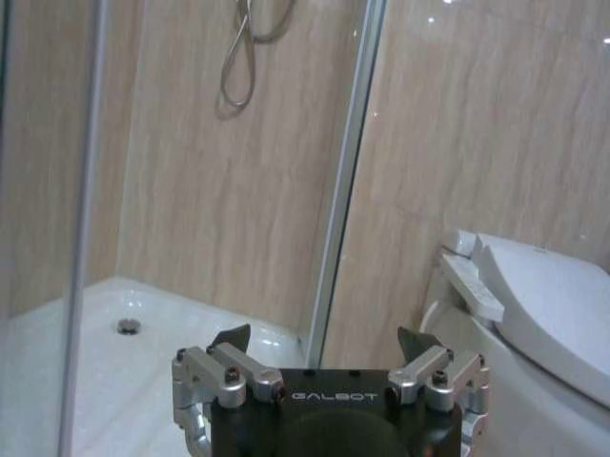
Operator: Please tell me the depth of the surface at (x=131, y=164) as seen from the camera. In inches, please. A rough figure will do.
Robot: 42
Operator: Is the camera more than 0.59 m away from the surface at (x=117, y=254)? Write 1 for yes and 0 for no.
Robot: 1
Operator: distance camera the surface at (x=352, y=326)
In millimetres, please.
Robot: 1162
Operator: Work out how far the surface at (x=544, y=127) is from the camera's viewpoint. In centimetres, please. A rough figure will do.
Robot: 102
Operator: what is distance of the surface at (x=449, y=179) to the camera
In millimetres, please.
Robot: 1051
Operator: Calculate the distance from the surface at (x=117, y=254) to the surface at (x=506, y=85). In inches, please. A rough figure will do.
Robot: 55
